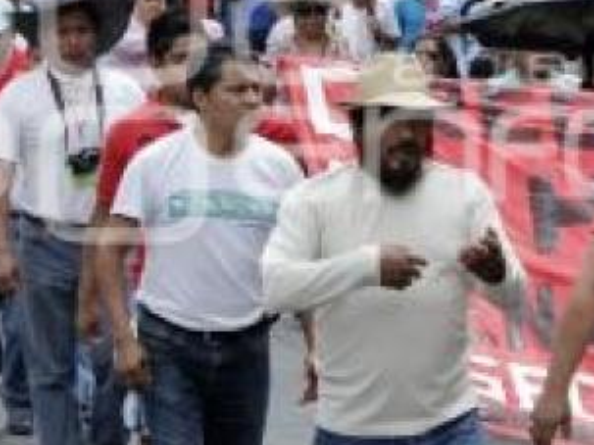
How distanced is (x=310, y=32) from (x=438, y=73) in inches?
23.8

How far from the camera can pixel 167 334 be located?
9835 mm

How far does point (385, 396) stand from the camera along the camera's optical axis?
8628 mm

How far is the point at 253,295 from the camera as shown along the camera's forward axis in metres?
9.81

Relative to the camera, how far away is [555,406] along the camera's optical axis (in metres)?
8.60

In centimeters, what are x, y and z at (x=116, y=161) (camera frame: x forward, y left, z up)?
(1048, 51, 17)

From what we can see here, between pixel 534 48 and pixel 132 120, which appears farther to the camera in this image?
pixel 534 48

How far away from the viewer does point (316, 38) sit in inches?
608

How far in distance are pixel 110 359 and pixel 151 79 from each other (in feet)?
3.20

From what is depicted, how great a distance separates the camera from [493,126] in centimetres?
1108

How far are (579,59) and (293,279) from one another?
24.9 ft

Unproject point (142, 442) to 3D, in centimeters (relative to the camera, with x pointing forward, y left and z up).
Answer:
(1015, 42, -60)

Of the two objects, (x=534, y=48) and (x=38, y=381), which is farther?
(x=534, y=48)

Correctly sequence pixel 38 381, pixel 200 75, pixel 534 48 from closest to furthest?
pixel 200 75 < pixel 38 381 < pixel 534 48

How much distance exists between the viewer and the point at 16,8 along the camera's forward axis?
643 inches

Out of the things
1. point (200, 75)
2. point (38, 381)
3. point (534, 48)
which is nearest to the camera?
point (200, 75)

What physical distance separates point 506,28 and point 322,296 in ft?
23.8

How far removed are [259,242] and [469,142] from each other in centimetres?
147

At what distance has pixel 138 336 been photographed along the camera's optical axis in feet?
32.6

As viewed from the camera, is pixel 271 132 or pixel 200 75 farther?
pixel 271 132

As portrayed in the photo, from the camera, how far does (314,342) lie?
9.17 m

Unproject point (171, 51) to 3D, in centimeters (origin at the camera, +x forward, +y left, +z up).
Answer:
(1109, 38, 51)

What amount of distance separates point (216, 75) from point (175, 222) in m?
0.42
